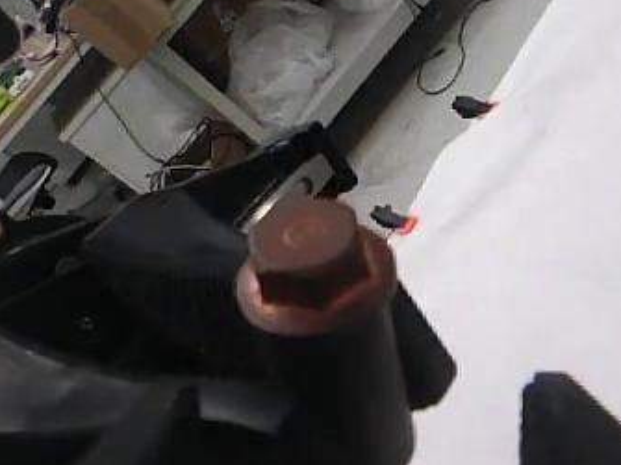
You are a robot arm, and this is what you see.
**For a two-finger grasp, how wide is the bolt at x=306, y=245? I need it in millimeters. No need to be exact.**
14 mm

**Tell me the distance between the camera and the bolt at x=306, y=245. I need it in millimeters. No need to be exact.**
115 mm

